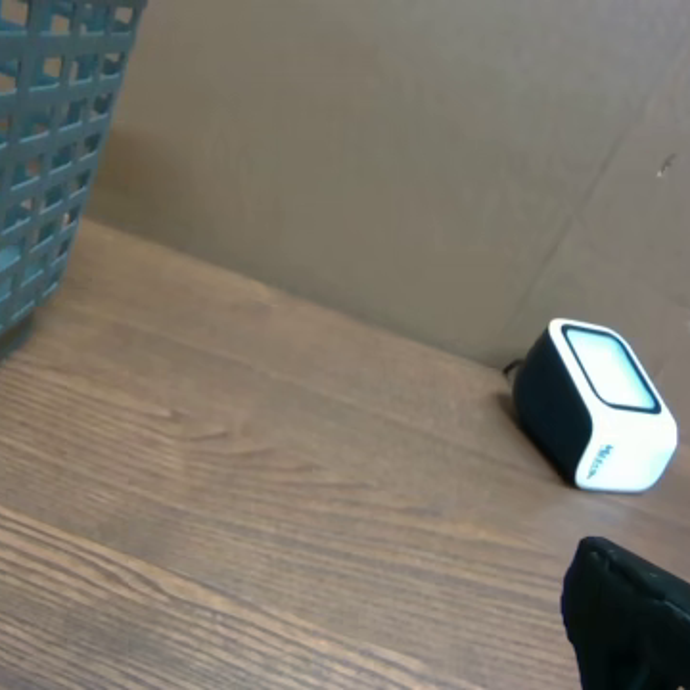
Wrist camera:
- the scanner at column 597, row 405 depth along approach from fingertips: 32.1cm.
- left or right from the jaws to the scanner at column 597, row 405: Right.
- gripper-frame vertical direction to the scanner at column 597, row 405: Down.
